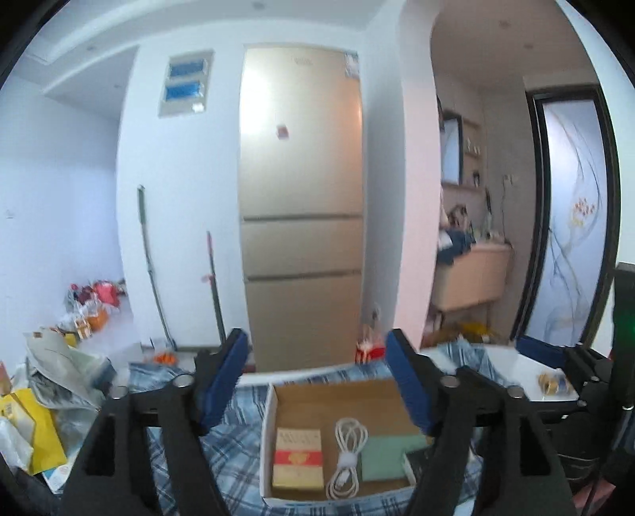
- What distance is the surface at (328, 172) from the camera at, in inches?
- Approximately 37.4 in.
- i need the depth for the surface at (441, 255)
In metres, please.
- It's about 1.282 m away.
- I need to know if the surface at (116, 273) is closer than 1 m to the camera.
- No
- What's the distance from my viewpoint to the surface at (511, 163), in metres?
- Looks like 1.406 m.
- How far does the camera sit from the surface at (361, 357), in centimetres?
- It's roughly 128.4 cm from the lens.
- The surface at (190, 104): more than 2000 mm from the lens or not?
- No
